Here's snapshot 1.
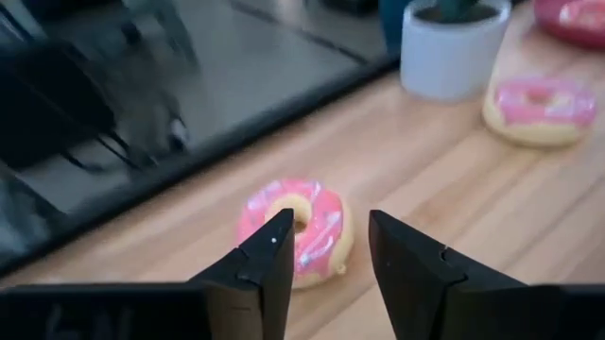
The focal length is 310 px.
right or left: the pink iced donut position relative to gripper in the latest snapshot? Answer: right
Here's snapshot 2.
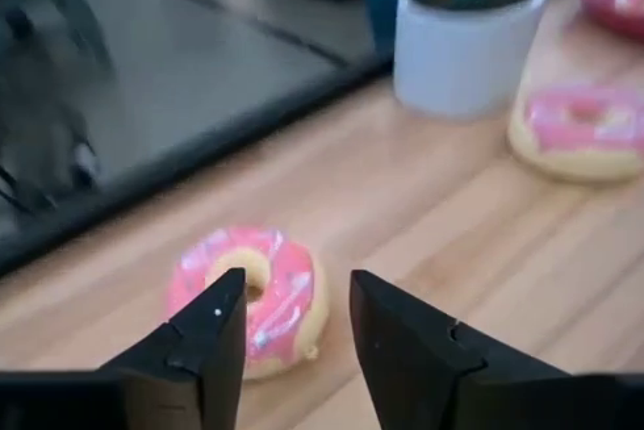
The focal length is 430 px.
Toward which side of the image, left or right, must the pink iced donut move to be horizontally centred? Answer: left
